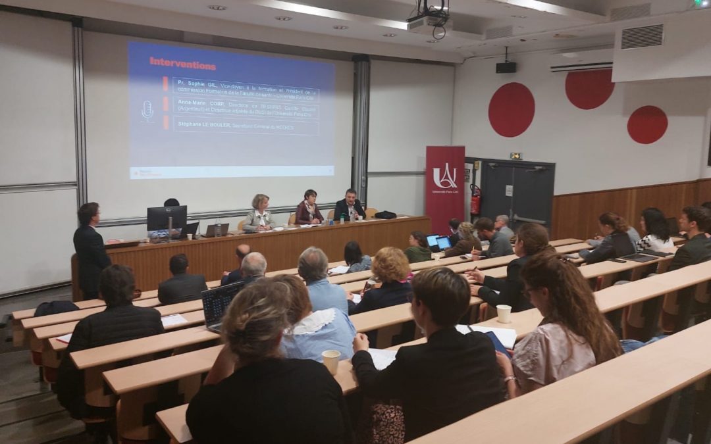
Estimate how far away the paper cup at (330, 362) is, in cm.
217.6
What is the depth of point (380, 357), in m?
2.295
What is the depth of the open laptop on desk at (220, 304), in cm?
313.3
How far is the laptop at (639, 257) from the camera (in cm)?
494.5
